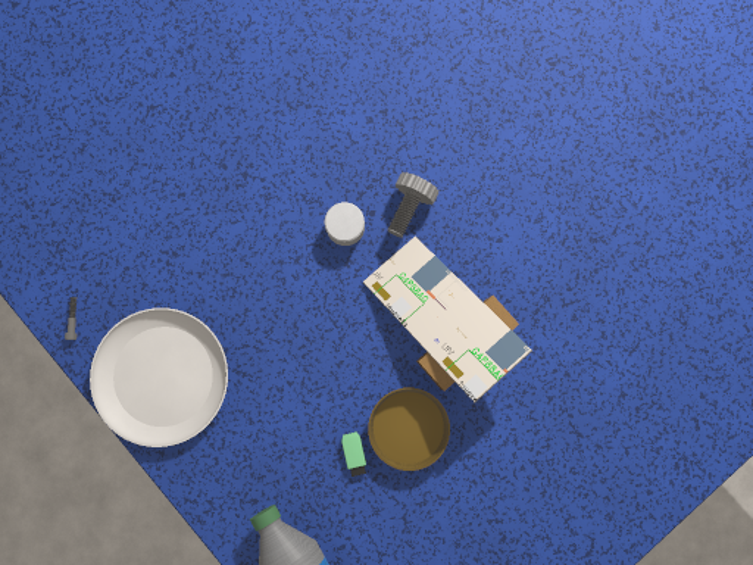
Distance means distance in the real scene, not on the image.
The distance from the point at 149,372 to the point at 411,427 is 12 in.
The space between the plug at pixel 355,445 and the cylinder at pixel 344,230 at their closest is 8 in.
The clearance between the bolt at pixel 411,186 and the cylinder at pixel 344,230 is 1 in.
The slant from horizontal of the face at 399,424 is 0°.
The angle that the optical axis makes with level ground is 84°.
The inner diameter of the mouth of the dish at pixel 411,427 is 3 in.
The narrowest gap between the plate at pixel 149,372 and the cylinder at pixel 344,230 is 7 in.
